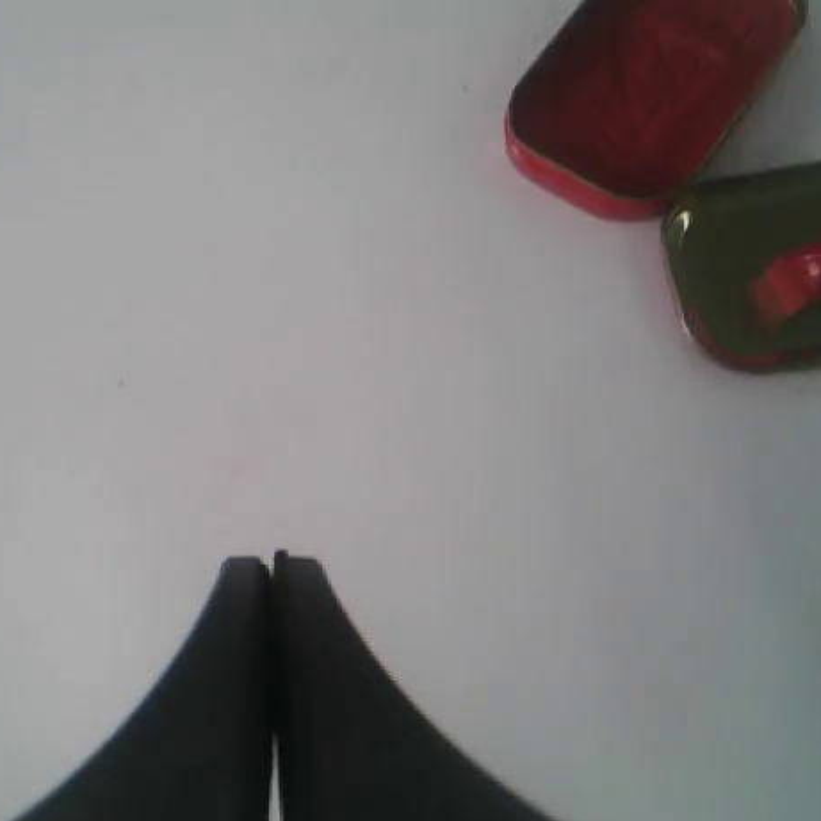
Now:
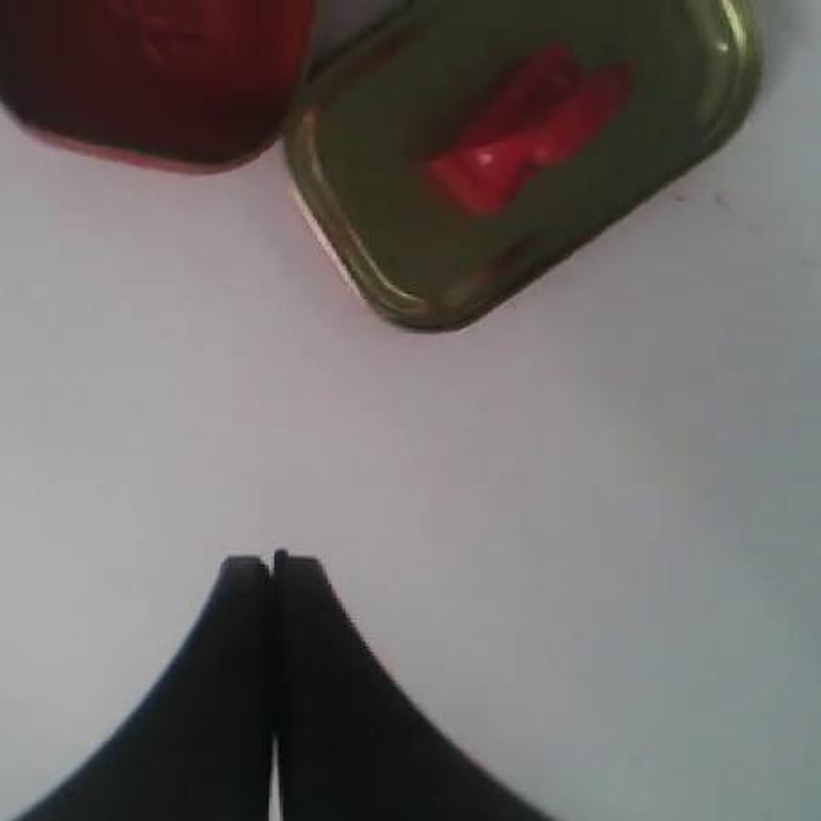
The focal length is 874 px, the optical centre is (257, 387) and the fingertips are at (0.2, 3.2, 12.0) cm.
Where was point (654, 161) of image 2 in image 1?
out of view
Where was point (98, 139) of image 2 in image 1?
[555, 157]
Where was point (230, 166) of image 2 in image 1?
[628, 208]
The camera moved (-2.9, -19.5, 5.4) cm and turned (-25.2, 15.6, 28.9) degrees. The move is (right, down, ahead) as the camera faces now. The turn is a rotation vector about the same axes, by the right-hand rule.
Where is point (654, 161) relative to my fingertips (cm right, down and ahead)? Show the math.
In image 1: out of view, so can't triangulate
Depth ≈ 25.2 cm
Right of the camera = (x − centre x) × depth / focal length = (654 − 257) × 25.2 / 874 = 11.4 cm
Down from the camera = (y − centre y) × depth / focal length = (161 − 387) × 25.2 / 874 = -6.5 cm
Offset = (right, down, depth) − fingertips = (11.4, -6.5, 25.2) − (0.2, 3.2, 12.0) = (11.2, -9.7, 13.2) cm
Is that point where the fingertips would close? no
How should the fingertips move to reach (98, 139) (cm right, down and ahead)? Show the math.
In image 1: (555, 157)
Lens distortion: small
Corrected for the turn = (555, 157) rotated by (25.2, -15.6, -28.9) degrees = (66, -403)
Disparity in y = -403 − 139 = -542 px
Pixels from centre = -403 − 387 = -790 px
Depth = (focal length × move down − pixels from centre × move ahead) / disparity = (874 × (-19.5) − (-790) × 5.4) / (-542) = (-17043 − (-4266)) / (-542) = -12777 / (-542) = 23.6 cm
Right of the camera = (x − centre x) × depth / focal length = (98 − 257) × 23.6 / 874 = -4.3 cm
Down from the camera = (y − centre y) × depth / focal length = (139 − 387) × 23.6 / 874 = -6.7 cm
Offset = (right, down, depth) − fingertips = (-4.3, -6.7, 23.6) − (0.2, 3.2, 12.0) = (-4.5, -9.9, 11.6) cm
Is that point where the fingertips would close? no
